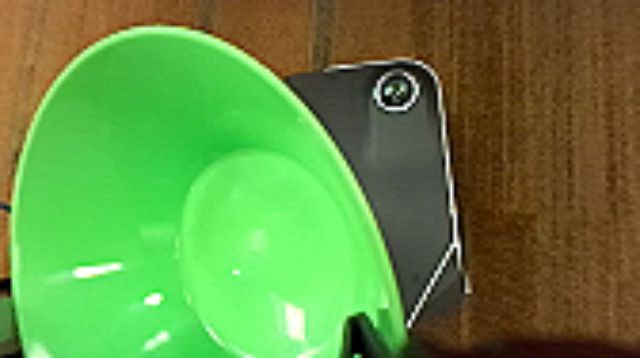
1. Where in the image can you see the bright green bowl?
column 192, row 211
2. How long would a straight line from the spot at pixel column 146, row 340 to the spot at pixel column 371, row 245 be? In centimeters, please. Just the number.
13.2
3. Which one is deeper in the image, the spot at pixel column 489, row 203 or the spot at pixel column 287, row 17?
spot at pixel column 287, row 17
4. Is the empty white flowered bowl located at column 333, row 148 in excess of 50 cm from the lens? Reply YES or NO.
Can't see any empty white flowered bowl
